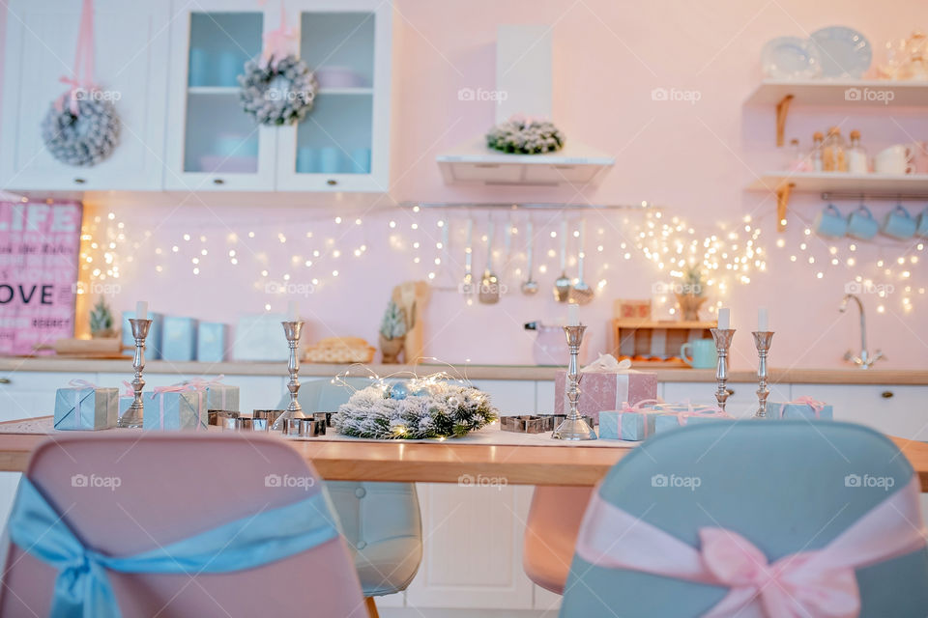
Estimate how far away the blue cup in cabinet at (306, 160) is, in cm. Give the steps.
Edge pixels: (306, 146), (306, 173)
Actual span ≈ 9.2 cm
Apparent span = 173 - 146 = 27 px
Focal length ≈ 780 px
Distance = focal length * actual span / apparent span = 780 * 9.2 / 27 = 265.8 cm
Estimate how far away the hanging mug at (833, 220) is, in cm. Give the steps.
Edge pixels: (831, 203), (831, 238)
Actual span ≈ 12.7 cm
Apparent span = 238 - 203 = 35 px
Distance = focal length * actual span / apparent span = 780 * 12.7 / 35 = 283.0 cm
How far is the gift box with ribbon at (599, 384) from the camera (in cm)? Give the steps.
Edge pixels: (553, 412), (655, 373)
Actual span ≈ 20.6 cm
Apparent span = sqrt((655 - 553)^2 + (412 - 373)^2) = 109 px
Distance = focal length * actual span / apparent span = 780 * 20.6 / 109 = 147.4 cm
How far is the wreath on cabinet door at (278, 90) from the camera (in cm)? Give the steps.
Edge pixels: (239, 88), (317, 88)
Actual span ≈ 26.9 cm
Apparent span = 317 - 239 = 78 px
Distance = focal length * actual span / apparent span = 780 * 26.9 / 78 = 269.0 cm
